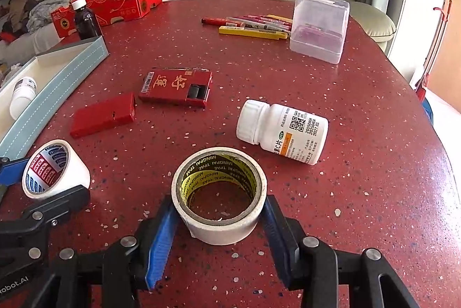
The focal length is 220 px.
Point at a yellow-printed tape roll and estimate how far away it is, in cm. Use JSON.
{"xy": [213, 165], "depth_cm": 12.3}
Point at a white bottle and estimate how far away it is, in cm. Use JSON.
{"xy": [287, 131], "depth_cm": 12.6}
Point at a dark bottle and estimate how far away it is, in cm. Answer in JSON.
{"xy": [86, 22], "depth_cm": 27.0}
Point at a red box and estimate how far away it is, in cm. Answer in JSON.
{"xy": [183, 85], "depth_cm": 18.6}
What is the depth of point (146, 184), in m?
0.141
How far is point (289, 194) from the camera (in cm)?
13.1
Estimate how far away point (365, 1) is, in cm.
88.4
